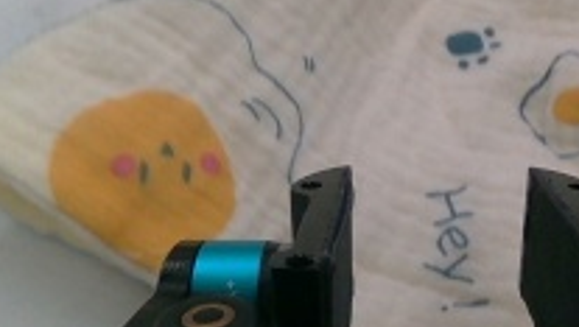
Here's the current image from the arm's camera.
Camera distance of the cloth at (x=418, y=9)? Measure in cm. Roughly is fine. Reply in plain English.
The cloth at (x=418, y=9) lies at roughly 19 centimeters from the camera.

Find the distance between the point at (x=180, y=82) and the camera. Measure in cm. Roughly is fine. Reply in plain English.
The distance between the lens and the point at (x=180, y=82) is 15 centimeters.

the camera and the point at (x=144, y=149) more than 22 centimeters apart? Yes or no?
No

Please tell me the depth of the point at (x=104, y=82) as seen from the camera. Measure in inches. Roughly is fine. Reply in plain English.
The point at (x=104, y=82) is at a depth of 6 inches.

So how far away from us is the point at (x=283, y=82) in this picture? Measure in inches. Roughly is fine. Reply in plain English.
In this image, the depth of the point at (x=283, y=82) is roughly 6 inches.

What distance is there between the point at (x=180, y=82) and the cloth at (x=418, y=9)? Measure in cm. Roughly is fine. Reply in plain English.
From the point at (x=180, y=82) to the cloth at (x=418, y=9) it is 8 centimeters.

